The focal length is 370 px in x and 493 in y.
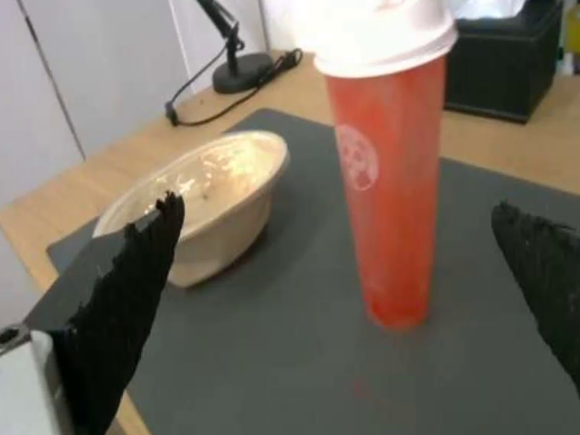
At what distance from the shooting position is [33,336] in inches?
2.97

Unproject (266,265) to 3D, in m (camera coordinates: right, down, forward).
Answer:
(-0.025, 0.041, 0.421)

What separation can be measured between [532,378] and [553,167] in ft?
0.82

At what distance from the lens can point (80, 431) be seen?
8.0cm

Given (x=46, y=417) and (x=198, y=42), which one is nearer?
(x=46, y=417)

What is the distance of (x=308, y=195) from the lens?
49.5 cm

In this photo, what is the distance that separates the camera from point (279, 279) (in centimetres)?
40.4

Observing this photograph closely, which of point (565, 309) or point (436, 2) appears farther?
point (436, 2)

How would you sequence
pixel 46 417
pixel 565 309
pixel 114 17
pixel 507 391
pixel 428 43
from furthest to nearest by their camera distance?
pixel 114 17 → pixel 507 391 → pixel 428 43 → pixel 565 309 → pixel 46 417

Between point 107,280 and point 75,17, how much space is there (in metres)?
1.12

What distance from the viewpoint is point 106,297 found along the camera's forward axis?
0.284 feet

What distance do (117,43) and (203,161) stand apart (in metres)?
0.80

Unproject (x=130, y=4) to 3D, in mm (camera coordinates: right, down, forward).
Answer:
(-467, -468, 1097)

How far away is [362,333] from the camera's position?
333 mm

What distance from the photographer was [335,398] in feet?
0.98

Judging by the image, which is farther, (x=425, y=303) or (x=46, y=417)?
(x=425, y=303)

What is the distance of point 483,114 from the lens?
1.752ft

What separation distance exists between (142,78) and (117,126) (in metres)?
0.14

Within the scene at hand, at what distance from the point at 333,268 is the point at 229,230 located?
11.4cm

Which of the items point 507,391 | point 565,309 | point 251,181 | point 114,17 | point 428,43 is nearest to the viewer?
point 565,309

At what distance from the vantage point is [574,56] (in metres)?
0.71

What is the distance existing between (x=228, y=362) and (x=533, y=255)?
0.952 ft

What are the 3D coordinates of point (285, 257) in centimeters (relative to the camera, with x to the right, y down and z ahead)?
(-0.5, 3.4, 42.4)
